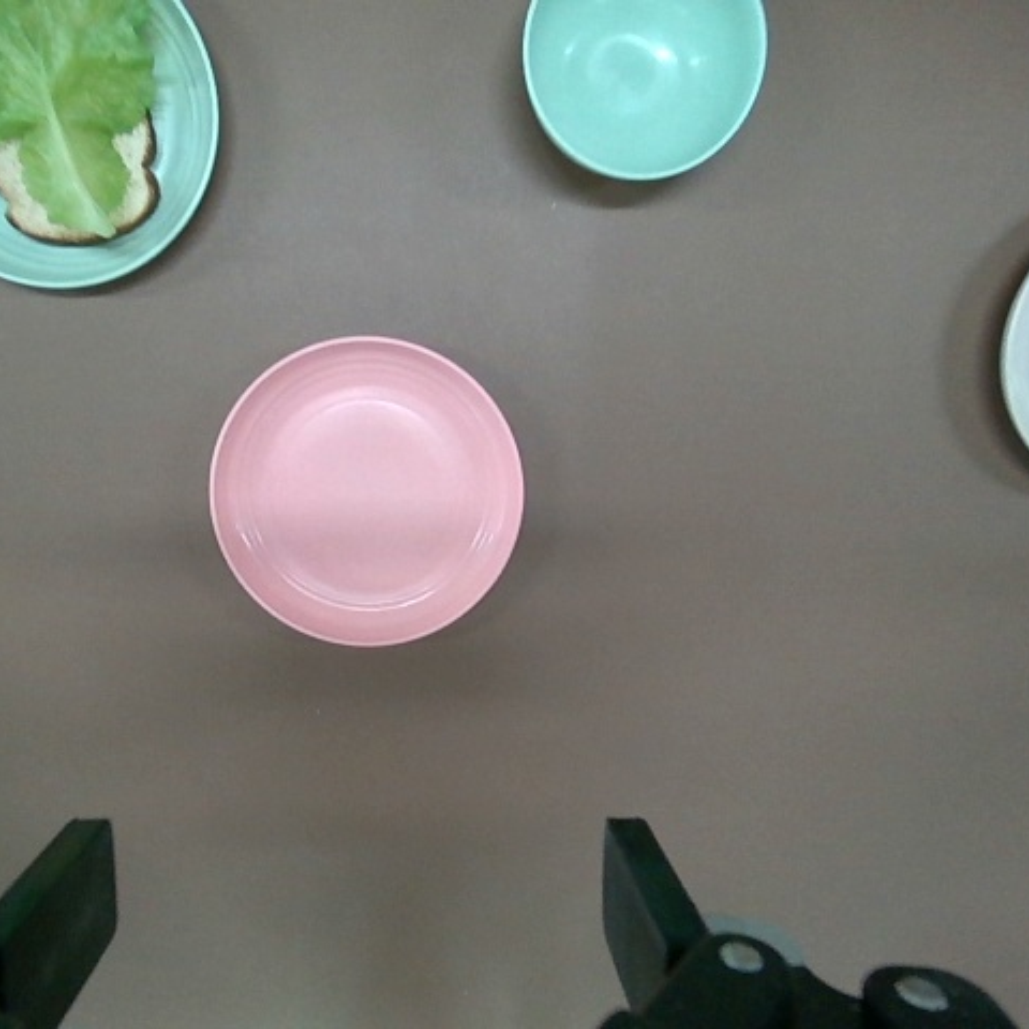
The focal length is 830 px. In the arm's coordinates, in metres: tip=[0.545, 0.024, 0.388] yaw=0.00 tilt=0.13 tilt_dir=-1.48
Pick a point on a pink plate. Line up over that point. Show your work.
Pink plate: pixel (369, 489)
Going straight down, the gripper lands at: (390, 486)
Offset right in the picture ≈ -0.014 m
Offset up in the picture ≈ -0.002 m
Picture right, in the arm's axes = (cos(yaw), sin(yaw)) = (cos(0.00), sin(0.00)) = (1.000, 0.000)
Picture up, in the arm's axes = (-sin(yaw), cos(yaw)) = (0.000, 1.000)
Move = offset right * picture right + offset up * picture up = -0.014 * (1.000, 0.000) + (-0.002) * (0.000, 1.000) = (-0.014, -0.002) m
Target = tip + move = (0.545, 0.024) + (-0.014, -0.002) = (0.531, 0.022) m
Distance to move = sqrt((-0.014)^2 + (-0.002)^2) = 0.014 m
Lined up before moving (within 0.02 m)? 0.014 < 0.02, so yes
